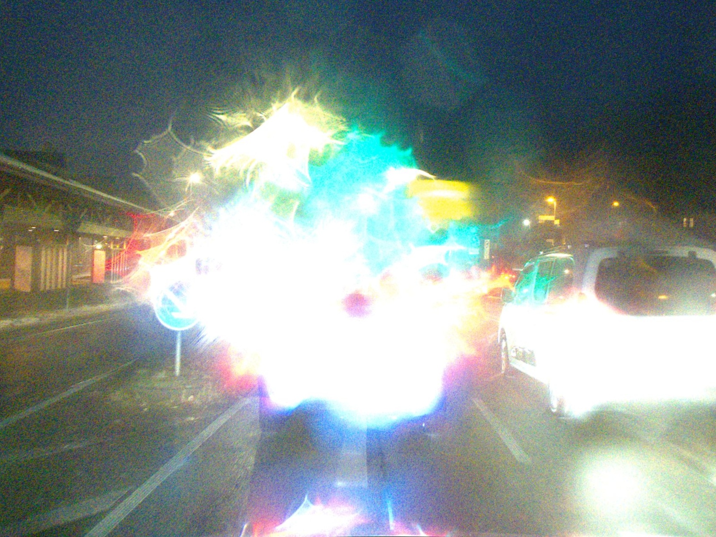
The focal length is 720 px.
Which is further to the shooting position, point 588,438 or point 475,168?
point 475,168

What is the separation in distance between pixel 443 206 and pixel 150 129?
3532 cm

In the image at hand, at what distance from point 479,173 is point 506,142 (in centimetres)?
237

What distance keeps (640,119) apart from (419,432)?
137 inches

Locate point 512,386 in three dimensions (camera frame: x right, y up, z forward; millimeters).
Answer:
(2071, -1512, 9606)

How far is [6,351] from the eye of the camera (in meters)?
13.5

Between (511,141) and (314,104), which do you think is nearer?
(314,104)

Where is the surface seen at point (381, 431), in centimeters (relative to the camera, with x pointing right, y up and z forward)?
(20, -130, 606)

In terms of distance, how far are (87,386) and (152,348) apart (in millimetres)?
1231

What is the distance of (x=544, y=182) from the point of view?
41.9 m

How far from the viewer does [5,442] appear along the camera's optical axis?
21.5 ft

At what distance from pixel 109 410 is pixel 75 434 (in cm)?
140

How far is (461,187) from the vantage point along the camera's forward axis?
43.3m

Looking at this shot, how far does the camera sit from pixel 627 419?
6757 millimetres

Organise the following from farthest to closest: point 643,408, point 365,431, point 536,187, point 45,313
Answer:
1. point 536,187
2. point 45,313
3. point 643,408
4. point 365,431

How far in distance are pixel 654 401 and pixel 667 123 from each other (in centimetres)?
246

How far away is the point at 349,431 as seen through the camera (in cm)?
602

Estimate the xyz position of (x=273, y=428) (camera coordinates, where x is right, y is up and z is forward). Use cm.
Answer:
(-70, -127, 608)

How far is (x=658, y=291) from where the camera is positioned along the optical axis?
6824 millimetres

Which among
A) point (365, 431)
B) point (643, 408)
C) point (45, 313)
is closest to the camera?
point (365, 431)

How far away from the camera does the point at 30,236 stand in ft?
89.4

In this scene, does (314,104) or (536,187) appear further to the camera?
(536,187)

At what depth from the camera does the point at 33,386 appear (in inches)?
377
